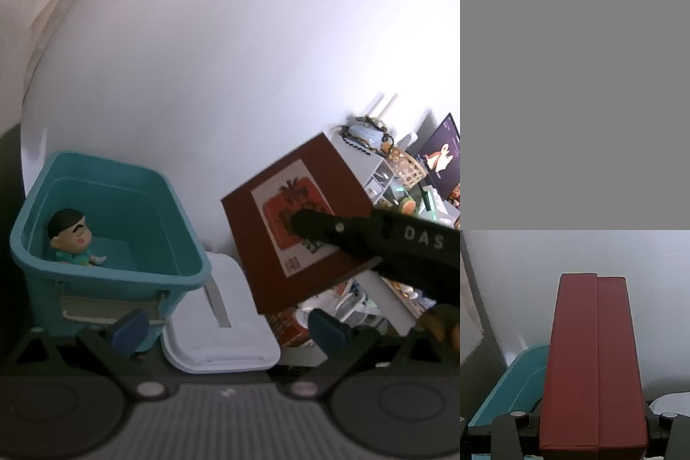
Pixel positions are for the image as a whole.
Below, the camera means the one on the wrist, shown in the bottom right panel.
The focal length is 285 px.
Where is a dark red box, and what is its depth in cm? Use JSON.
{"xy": [597, 366], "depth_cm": 10.4}
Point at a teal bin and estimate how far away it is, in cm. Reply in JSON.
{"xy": [515, 381], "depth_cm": 47.1}
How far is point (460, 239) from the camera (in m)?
0.513
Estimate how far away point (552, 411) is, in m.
0.092
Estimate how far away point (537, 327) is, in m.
0.585
